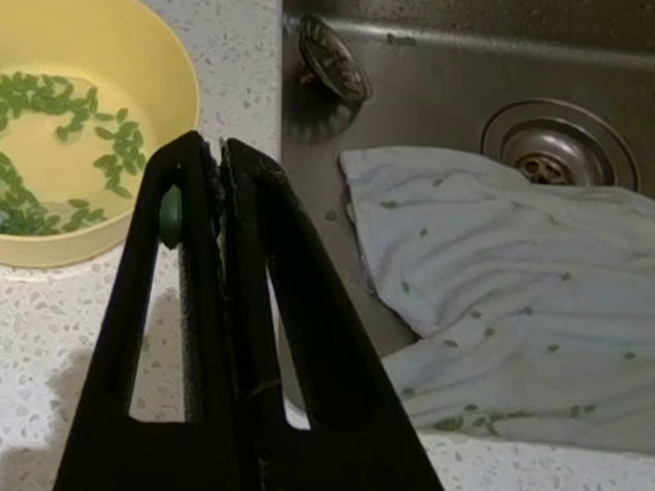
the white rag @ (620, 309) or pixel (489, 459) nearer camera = pixel (489, 459)
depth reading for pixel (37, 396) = 274mm
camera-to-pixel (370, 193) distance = 565mm
